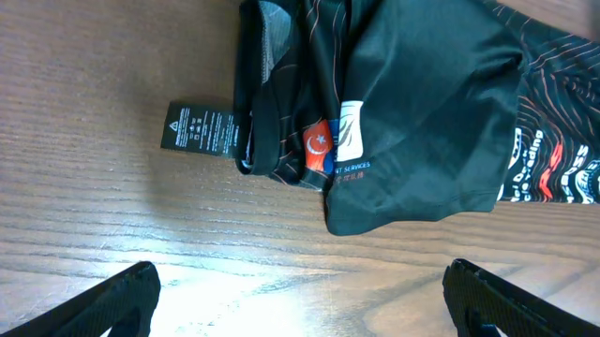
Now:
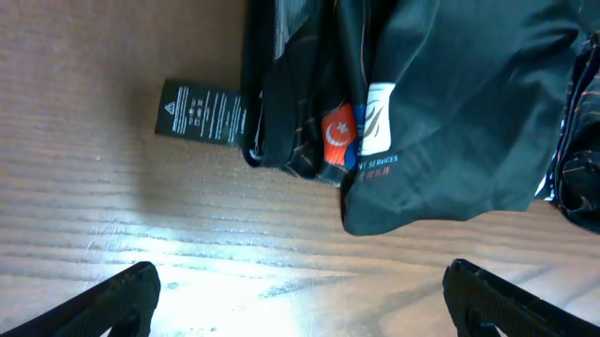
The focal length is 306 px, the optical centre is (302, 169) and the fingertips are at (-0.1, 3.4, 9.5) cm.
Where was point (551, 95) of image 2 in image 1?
[504, 108]
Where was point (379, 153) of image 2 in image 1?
[353, 159]
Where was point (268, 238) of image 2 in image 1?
[259, 238]
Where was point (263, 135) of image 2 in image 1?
[253, 147]
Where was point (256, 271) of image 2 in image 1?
[249, 269]
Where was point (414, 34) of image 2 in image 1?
[376, 60]
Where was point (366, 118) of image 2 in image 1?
[340, 130]
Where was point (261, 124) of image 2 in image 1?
[251, 138]
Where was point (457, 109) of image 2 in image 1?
[421, 121]
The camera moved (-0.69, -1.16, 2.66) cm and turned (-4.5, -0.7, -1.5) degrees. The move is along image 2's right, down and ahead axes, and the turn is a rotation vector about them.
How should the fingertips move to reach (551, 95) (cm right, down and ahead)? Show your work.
In image 1: (504, 108)
Lens distortion: small
With the camera's turn undone = (504, 108) rotated by (4.5, 0.7, 1.5) degrees = (515, 87)
Parallax in x = 515 - 551 = -36 px
Pixels from centre = 515 - 302 = 213 px
Depth = (focal length * move right - pixels from centre * move ahead) / parallax = (306 * (-0.69) - 213 * 2.66) / (-36) = (-211.14 - 566.58) / (-36) = -777.72 / (-36) = 21.6 cm
Right of the camera: about 17.9 cm
Down from the camera: about -5.3 cm
From the fingertips = (right, down, depth) - fingertips = (17.9, -5.3, 21.6) - (-0.1, 3.4, 9.5) = (18.0, -8.7, 12.1) cm
Between the fingers? no
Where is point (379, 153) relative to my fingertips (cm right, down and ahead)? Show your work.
In image 1: (353, 159)
Lens distortion: small
With the camera's turn undone = (353, 159) rotated by (4.5, 0.7, 1.5) degrees = (358, 136)
Parallax in x = 358 - 379 = -21 px
Pixels from centre = 358 - 302 = 56 px
Depth = (focal length * move right - pixels from centre * move ahead) / parallax = (306 * (-0.69) - 56 * 2.66) / (-21) = (-211.14 - 148.96) / (-21) = -360.1 / (-21) = 17.1 cm
Right of the camera = (x - centre x) * depth / focal length = (379 - 302) * 17.1 / 306 = 4.3 cm
Down from the camera = (y - centre y) * depth / focal length = (153 - 169) * 17.1 / 306 = -0.9 cm
From the fingertips = (right, down, depth) - fingertips = (4.3, -0.9, 17.1) - (-0.1, 3.4, 9.5) = (4.4, -4.3, 7.6) cm
Between the fingers? no
